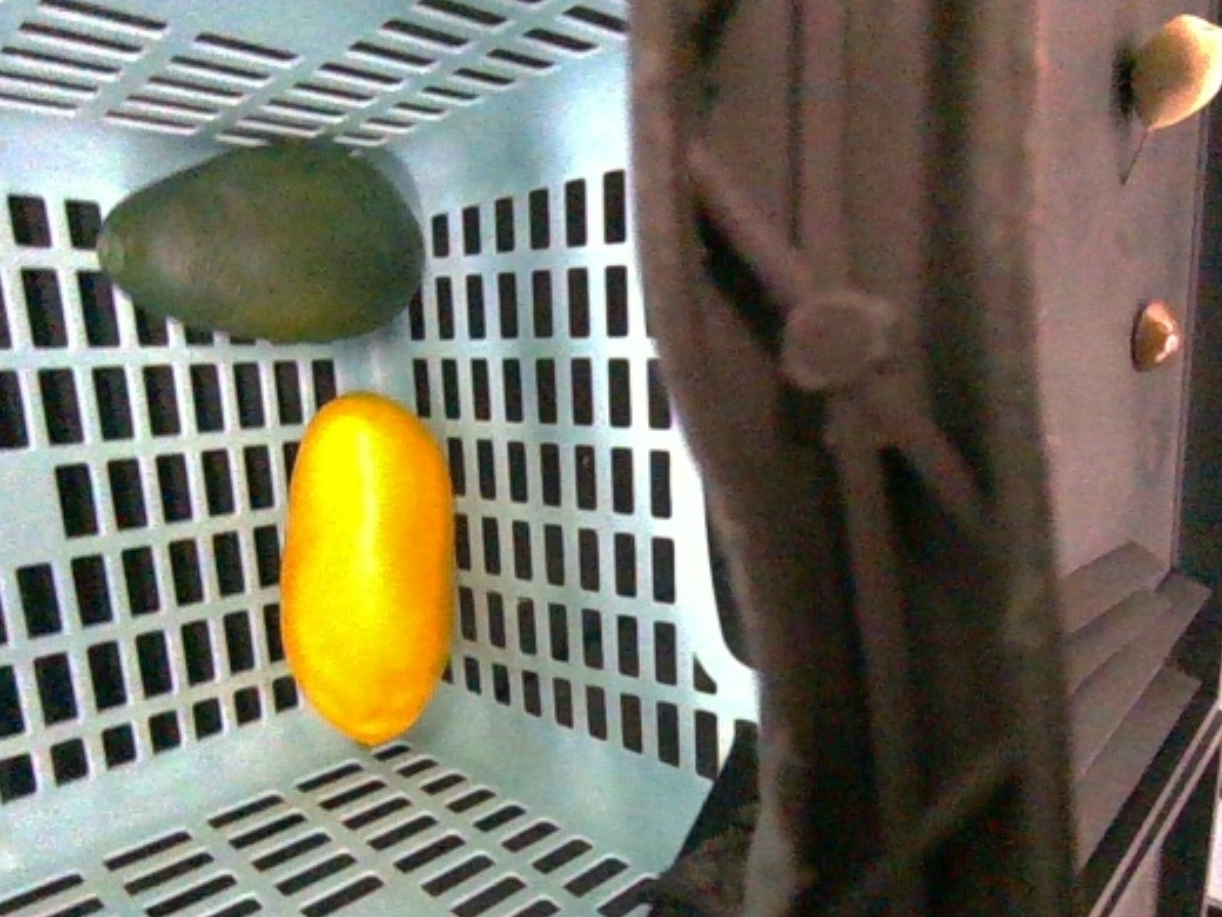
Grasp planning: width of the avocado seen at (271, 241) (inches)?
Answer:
2.1 inches.
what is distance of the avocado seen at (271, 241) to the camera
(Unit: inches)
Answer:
10.7 inches.
